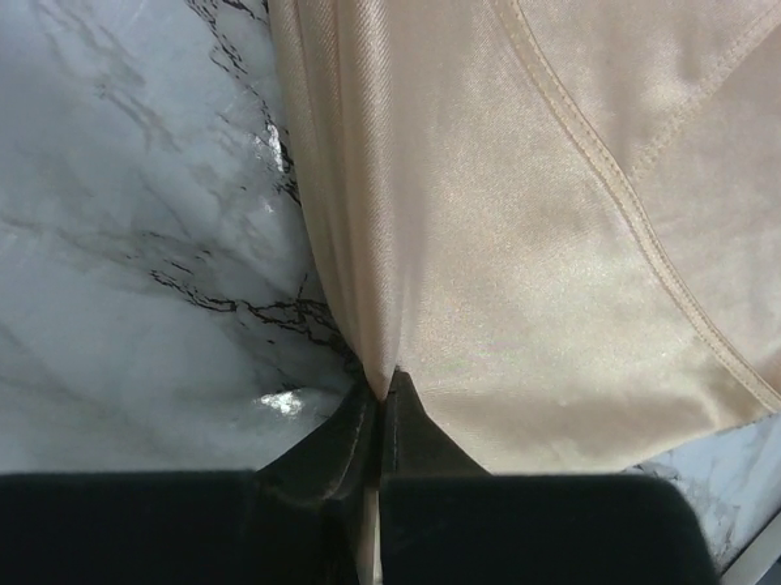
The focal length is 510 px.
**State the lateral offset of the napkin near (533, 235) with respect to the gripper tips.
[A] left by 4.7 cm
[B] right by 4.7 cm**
B

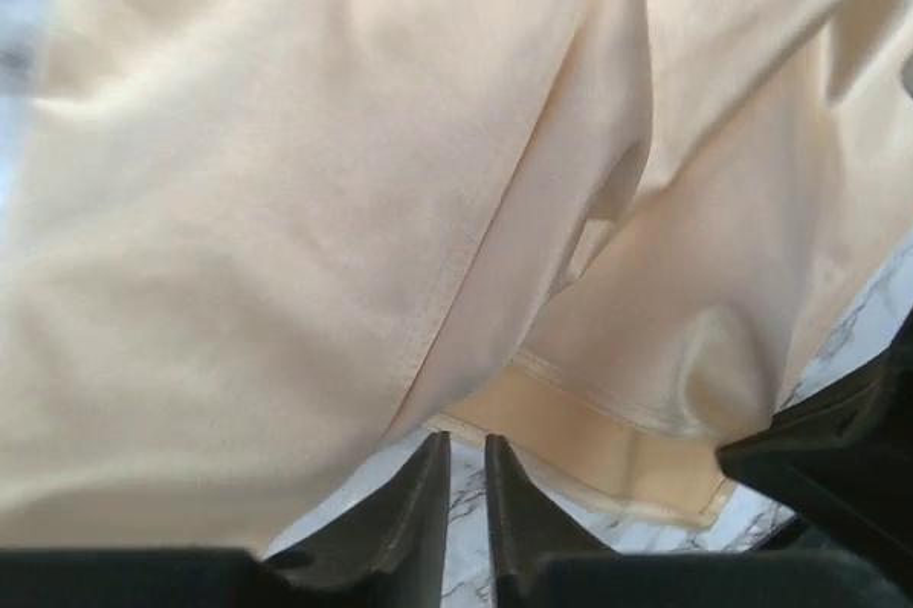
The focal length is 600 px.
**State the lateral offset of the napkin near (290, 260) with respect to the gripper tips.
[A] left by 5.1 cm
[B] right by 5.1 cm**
A

